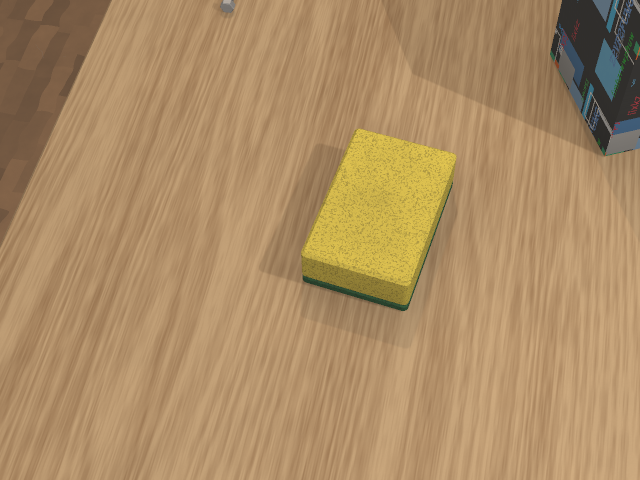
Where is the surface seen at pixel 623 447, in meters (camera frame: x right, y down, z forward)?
(0.167, 0.114, 0.582)

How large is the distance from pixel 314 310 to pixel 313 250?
38 mm

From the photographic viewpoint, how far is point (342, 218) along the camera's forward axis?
633mm

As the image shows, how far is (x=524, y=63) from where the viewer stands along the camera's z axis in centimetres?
74.4

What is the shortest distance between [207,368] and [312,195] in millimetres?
138

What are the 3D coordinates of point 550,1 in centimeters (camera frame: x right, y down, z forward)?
(16.9, -17.5, 77.8)

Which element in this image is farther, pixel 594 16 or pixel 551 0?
pixel 551 0

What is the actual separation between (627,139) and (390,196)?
0.547 feet

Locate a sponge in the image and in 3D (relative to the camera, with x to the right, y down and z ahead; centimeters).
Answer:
(378, 219), at (3.5, -1.2, 63.2)

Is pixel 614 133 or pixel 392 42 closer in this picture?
pixel 614 133

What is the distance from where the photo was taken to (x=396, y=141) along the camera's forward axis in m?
0.67

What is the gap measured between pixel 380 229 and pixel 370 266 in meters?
0.03

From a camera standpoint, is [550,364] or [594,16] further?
[594,16]

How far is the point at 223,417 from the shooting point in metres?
0.60

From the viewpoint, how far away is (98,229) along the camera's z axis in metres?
0.67

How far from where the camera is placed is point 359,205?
2.094ft

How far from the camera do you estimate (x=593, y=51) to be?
0.68 m

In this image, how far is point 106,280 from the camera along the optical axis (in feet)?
2.13
